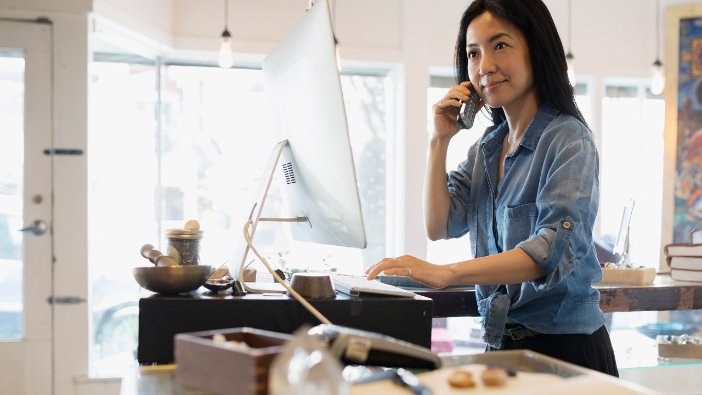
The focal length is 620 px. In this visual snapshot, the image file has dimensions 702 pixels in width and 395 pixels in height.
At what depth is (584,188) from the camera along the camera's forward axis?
115 cm

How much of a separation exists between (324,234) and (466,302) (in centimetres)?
70

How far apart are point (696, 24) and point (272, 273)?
511cm

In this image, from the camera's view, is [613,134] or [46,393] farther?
[613,134]

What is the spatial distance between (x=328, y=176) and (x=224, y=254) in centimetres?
371

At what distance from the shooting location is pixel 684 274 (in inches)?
89.6

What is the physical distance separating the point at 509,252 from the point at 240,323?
0.50 meters

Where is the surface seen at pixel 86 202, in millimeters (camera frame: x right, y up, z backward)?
(-1443, -25, -3406)

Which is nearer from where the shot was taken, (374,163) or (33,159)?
(33,159)

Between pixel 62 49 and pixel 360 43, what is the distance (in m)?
2.07

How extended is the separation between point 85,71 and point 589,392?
3370mm

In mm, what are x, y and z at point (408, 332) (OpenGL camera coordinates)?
(99, -232, -1075)

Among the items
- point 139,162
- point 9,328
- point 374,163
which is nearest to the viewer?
point 9,328

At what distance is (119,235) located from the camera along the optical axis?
3855mm

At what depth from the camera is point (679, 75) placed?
505 centimetres

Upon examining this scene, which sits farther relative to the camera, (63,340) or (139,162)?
(139,162)

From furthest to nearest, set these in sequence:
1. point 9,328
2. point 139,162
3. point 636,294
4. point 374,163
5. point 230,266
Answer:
point 374,163, point 139,162, point 9,328, point 636,294, point 230,266

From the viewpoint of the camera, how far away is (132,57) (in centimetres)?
405

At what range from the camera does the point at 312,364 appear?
515 mm

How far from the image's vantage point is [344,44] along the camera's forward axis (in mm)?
4590

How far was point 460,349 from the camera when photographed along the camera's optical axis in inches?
172

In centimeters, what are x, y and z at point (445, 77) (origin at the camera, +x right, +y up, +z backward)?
(74, 94, -491)

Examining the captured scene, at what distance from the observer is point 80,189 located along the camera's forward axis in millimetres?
3410
